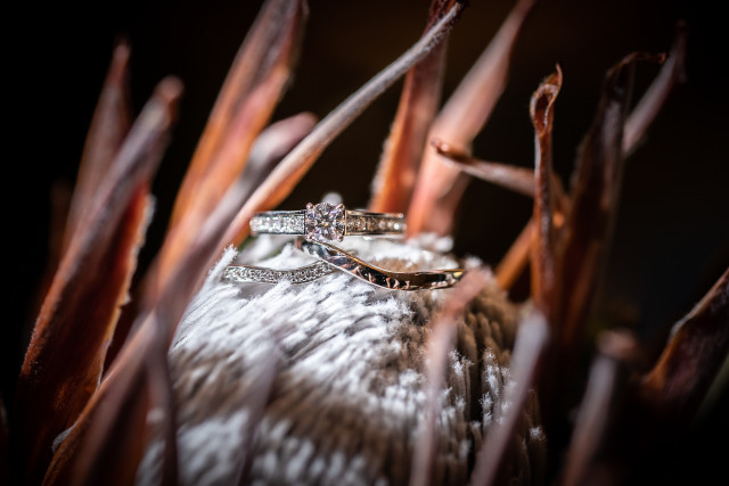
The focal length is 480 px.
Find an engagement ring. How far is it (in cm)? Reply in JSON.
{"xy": [327, 222], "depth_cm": 5.2}
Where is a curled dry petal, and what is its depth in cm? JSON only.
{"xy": [594, 200], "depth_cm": 4.7}
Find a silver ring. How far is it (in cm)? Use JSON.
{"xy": [377, 272], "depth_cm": 4.6}
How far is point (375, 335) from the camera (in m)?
0.041
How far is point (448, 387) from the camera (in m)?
0.039
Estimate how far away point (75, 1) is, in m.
0.058
